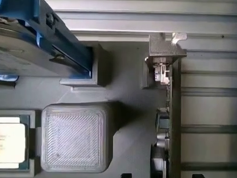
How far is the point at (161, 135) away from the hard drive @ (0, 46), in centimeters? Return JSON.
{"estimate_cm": 11.2}
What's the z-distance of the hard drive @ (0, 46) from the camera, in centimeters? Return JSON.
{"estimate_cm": 12.3}
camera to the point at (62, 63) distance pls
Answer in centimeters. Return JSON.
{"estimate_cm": 16.4}
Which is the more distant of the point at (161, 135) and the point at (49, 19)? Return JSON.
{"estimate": "point at (161, 135)"}
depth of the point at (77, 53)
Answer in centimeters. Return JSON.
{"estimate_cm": 16.4}
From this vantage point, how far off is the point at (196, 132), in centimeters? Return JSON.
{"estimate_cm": 23.1}
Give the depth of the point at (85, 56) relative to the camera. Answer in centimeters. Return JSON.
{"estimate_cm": 18.4}
